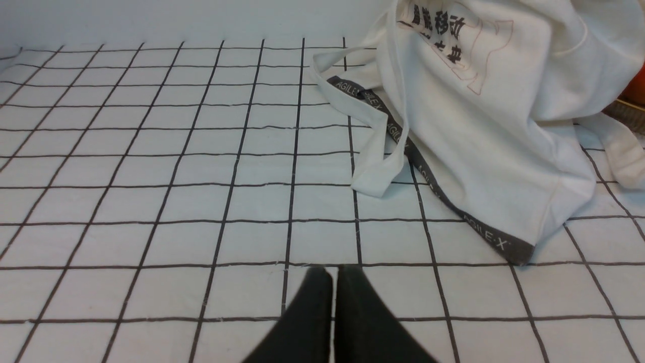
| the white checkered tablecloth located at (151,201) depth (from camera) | 33.1 cm |
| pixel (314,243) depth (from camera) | 30.1 cm |
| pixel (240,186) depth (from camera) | 34.4 cm |
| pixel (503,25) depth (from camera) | 29.9 cm |
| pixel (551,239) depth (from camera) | 30.5 cm |
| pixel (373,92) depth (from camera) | 41.9 cm |
